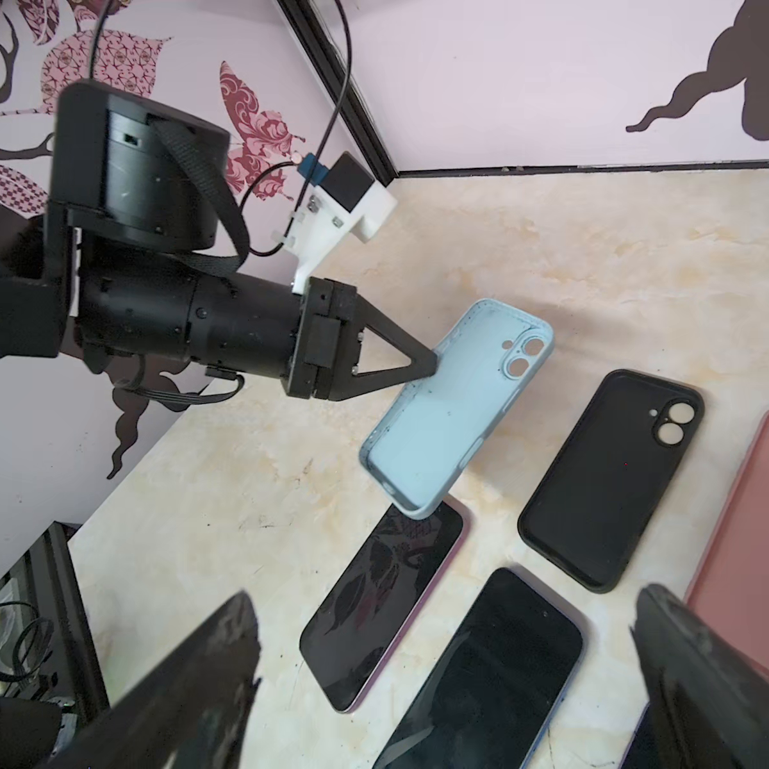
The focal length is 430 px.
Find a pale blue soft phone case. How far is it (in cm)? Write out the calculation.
Location: (444, 414)
Endpoints: (387, 491), (521, 310)
Span in the image = sqrt((521 - 387)**2 + (491 - 310)**2) = 225 px
Real span ~ 15.1 cm
Depth = focal length * real span / span in the image = 430 * 15.1 / 225 = 28.9 cm
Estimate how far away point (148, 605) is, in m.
0.426
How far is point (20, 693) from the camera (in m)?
0.405
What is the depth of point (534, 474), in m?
0.335
